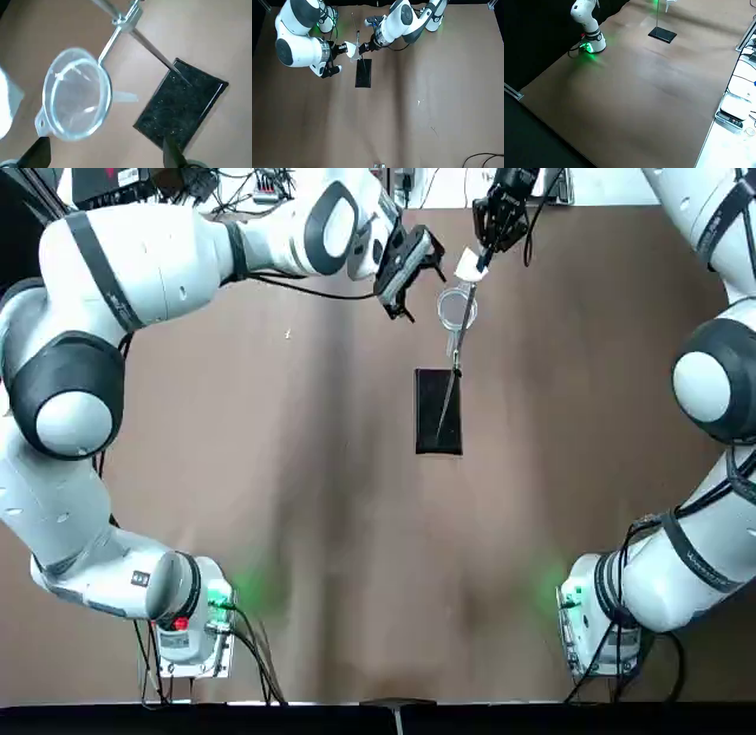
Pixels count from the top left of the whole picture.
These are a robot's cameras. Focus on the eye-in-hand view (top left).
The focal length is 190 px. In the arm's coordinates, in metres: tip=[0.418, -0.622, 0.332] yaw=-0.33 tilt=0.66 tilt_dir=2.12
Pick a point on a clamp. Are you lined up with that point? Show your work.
Clamp: at (129, 18)
Going straight down, the gripper lands at: (194, 135)
Offset right in the image ≈ 0.016 m, after correcting for the viewing angle (in raw pixels, the point is left of the landing spot)
Offset up in the image ≈ 0.113 m
Image right, in the arm's axes = (cos(yaw), sin(yaw)) = (cos(-0.33), sin(-0.33)) = (0.946, -0.324)
Image up, in the arm's axes = (-sin(yaw), cos(yaw)) = (0.324, 0.946)
Move = offset right · image right + offset up · image up = 0.016 · (0.946, -0.324) + 0.113 · (0.324, 0.946) = (0.052, 0.102) m
New position = tip + move = (0.418, -0.622) + (0.052, 0.102) = (0.470, -0.520) m
Length of the move = √(0.052² + 0.102²) = 0.114 m
Lined up (within 0.02 m)? 0.114 ≥ 0.02, so no
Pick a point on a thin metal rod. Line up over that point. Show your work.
Thin metal rod: at (153, 49)
Going straight down, the gripper lands at: (194, 135)
Offset right in the image ≈ 0.009 m, after correcting for the viewing angle (in raw pixels, the point is left of the landing spot)
Offset up in the image ≈ 0.111 m
Image right, in the arm's axes = (cos(yaw), sin(yaw)) = (cos(-0.33), sin(-0.33)) = (0.946, -0.324)
Image up, in the arm's axes = (-sin(yaw), cos(yaw)) = (0.324, 0.946)
Move = offset right · image right + offset up · image up = 0.009 · (0.946, -0.324) + 0.111 · (0.324, 0.946) = (0.044, 0.102) m
New position = tip + move = (0.418, -0.622) + (0.044, 0.102) = (0.462, -0.520) m
Length of the move = √(0.044² + 0.102²) = 0.111 m
Already lined up (within 0.02 m)? 0.111 ≥ 0.02, so no
